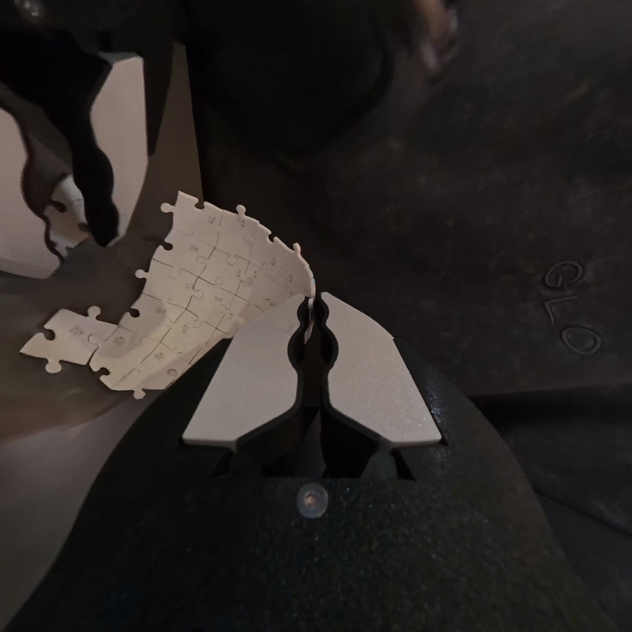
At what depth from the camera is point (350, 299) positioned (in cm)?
24.5

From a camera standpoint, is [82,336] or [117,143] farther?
[82,336]

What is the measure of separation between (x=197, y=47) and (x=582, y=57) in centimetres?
26.9

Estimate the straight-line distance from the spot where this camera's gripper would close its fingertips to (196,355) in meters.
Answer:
0.09

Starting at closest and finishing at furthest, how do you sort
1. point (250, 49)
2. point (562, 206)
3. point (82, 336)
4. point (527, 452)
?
1. point (82, 336)
2. point (562, 206)
3. point (250, 49)
4. point (527, 452)

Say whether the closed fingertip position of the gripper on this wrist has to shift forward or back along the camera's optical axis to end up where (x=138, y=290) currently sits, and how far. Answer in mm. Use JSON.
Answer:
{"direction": "forward", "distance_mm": 33}

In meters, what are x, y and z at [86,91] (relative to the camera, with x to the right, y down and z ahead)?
(-0.075, -0.073, 0.087)

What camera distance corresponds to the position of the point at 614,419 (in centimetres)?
19.8

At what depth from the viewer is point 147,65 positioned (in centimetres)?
9.7

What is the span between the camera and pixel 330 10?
167mm

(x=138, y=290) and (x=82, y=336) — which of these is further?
(x=138, y=290)

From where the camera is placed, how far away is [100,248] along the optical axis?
0.516ft

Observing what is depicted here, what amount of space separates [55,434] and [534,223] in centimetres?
30.7

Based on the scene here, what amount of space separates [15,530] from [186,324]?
117 mm

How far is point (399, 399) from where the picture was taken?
0.240 ft

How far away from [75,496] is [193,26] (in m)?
0.33

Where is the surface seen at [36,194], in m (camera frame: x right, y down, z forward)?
(-0.139, -0.060, 0.132)

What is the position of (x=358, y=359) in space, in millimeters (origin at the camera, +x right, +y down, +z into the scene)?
(14, 14, 86)

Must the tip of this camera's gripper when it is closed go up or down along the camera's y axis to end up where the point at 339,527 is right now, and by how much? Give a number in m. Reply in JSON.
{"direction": "down", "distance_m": 0.046}

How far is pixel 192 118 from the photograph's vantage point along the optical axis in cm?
23.0

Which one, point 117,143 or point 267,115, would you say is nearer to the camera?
point 117,143

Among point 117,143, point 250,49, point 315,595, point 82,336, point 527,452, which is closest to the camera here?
point 315,595

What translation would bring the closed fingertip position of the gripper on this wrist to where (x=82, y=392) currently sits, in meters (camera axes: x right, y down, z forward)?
(-0.126, 0.051, 0.001)

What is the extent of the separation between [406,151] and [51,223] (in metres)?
0.22

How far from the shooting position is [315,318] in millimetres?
134

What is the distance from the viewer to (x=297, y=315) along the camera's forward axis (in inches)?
4.22
